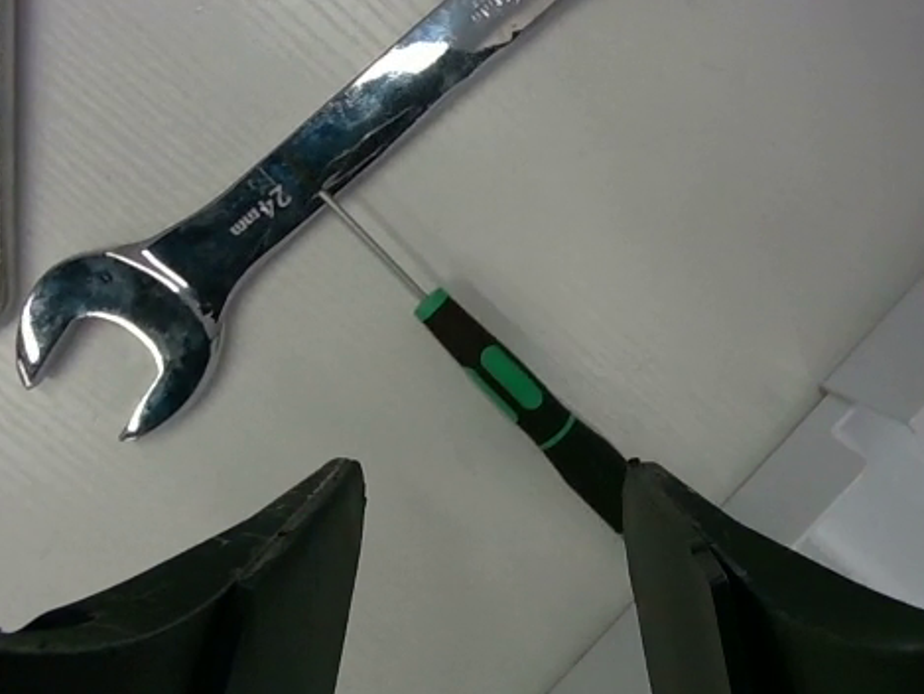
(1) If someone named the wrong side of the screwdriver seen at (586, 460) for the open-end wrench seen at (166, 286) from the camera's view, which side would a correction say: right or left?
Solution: left
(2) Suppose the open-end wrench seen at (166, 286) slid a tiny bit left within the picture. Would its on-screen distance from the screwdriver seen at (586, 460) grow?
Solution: yes
